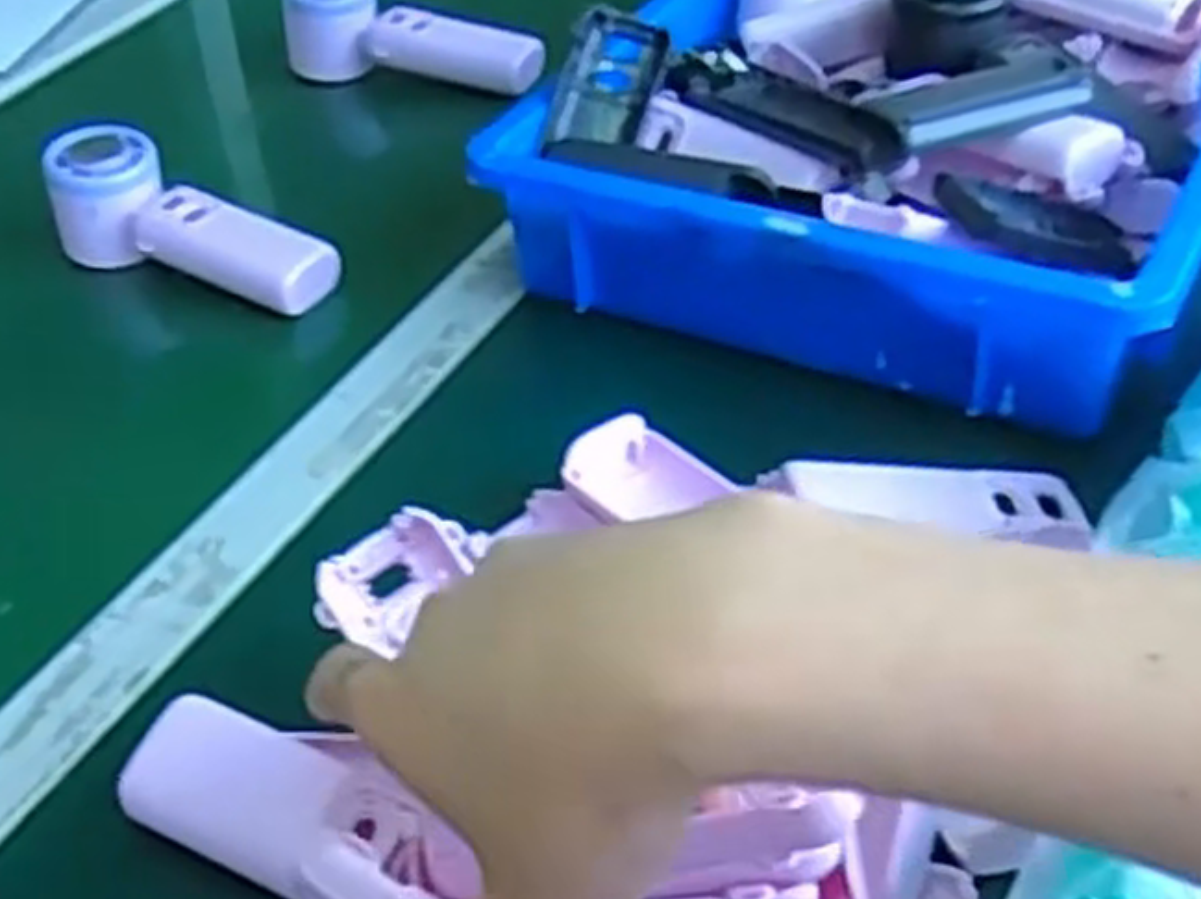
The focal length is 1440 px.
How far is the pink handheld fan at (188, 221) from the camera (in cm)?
71.2
